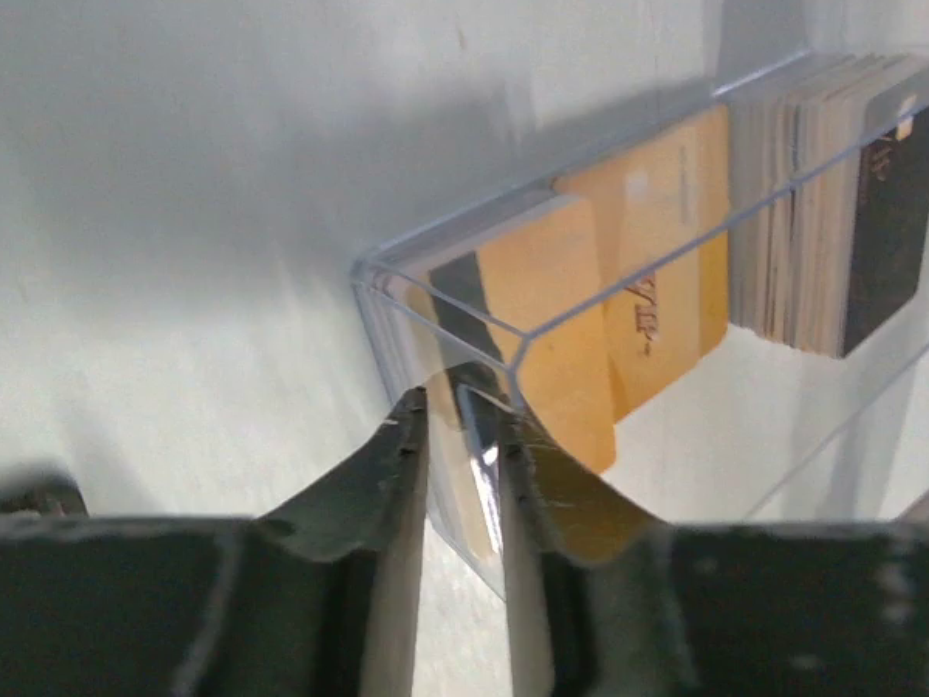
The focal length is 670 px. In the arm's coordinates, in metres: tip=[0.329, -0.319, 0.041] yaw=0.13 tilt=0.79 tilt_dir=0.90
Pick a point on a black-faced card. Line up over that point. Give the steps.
Black-faced card: at (887, 186)
Going straight down, the gripper lands at: (465, 411)
Offset right in the image ≈ 0.141 m
Offset up in the image ≈ 0.039 m
Image right, in the arm's axes = (cos(yaw), sin(yaw)) = (cos(0.13), sin(0.13)) = (0.992, 0.130)
Image up, in the arm's axes = (-sin(yaw), cos(yaw)) = (-0.130, 0.992)
Move = offset right × image right + offset up × image up = 0.141 × (0.992, 0.130) + 0.039 × (-0.130, 0.992) = (0.135, 0.057) m
New position = tip + move = (0.329, -0.319) + (0.135, 0.057) = (0.464, -0.262) m
Length of the move = √(0.135² + 0.057²) = 0.147 m
Lined up to begin with (within 0.02 m)? 0.147 ≥ 0.02, so no
